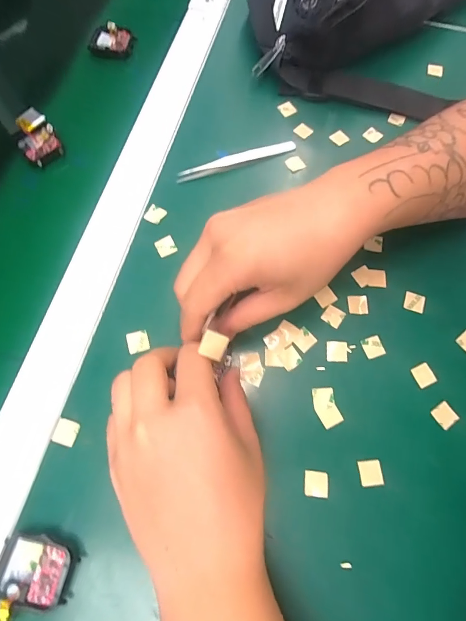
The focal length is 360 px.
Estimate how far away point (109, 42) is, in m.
0.388
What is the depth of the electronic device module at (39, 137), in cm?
33.9
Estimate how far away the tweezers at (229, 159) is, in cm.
33.6
